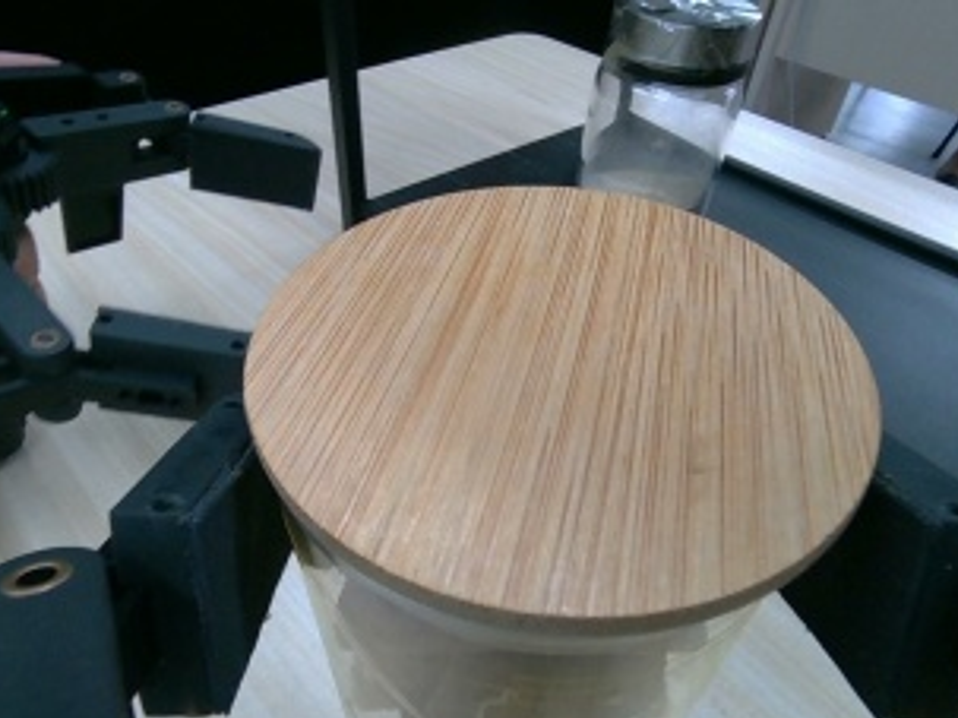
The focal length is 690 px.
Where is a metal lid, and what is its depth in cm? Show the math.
Position in the image: (678, 36)
Edge pixels: (614, 37), (757, 37)
Size in the image = 757 - 614 = 143 px
Actual size ~ 5.3 cm
Distance from the camera = focal length * actual size / size in the image = 690 * 5.3 / 143 = 25.6 cm
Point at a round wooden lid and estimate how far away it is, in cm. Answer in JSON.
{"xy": [564, 390], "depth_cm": 7.4}
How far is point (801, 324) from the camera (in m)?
0.084
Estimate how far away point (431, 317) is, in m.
0.082
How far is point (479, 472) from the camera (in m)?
0.066
